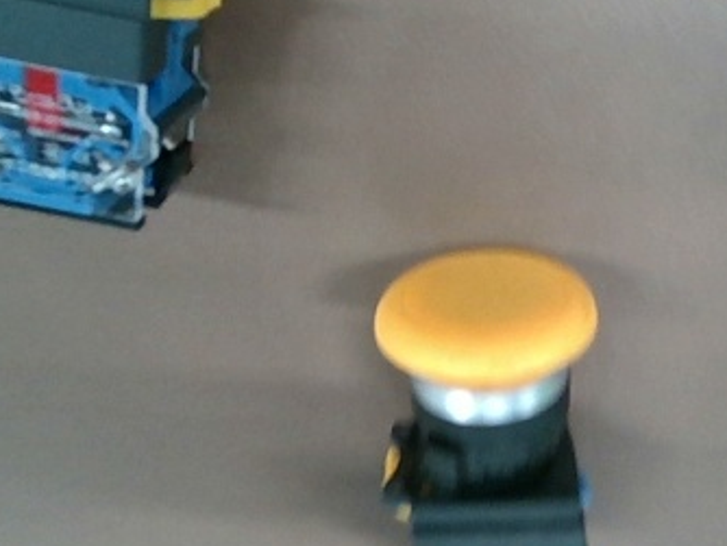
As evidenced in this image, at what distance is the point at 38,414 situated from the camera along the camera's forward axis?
7.47 inches

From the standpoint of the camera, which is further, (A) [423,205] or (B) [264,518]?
(B) [264,518]

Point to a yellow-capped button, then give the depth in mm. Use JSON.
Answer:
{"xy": [486, 394], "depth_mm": 142}

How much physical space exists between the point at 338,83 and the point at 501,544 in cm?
9.0

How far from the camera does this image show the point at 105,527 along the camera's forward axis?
0.661 ft

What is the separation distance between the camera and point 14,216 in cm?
17.0

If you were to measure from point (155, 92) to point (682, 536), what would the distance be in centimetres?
14.6

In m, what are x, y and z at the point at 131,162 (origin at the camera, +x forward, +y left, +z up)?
(0.135, 0.036, 0.017)

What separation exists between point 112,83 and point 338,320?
0.067 m

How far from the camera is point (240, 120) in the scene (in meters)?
0.157

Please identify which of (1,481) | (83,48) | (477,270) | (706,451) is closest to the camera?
(83,48)

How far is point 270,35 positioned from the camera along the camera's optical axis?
0.150 meters

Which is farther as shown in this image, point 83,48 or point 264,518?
point 264,518

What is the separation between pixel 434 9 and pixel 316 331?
0.068 meters

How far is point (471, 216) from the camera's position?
0.160 m

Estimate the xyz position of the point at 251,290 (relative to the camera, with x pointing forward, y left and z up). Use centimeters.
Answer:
(17.2, 2.2, -0.4)

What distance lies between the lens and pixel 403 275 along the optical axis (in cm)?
16.7

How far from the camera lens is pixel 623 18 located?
14.2 centimetres
